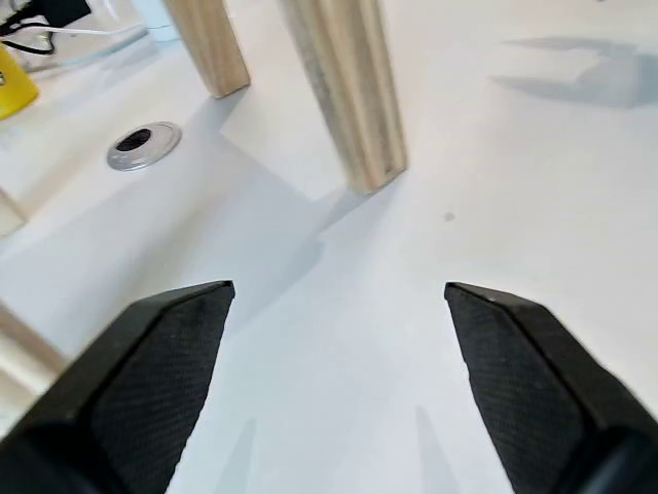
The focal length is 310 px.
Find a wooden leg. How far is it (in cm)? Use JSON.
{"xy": [336, 33], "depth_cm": 13.5}
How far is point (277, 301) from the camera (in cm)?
16.2
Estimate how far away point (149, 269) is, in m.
0.188
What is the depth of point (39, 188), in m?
0.260
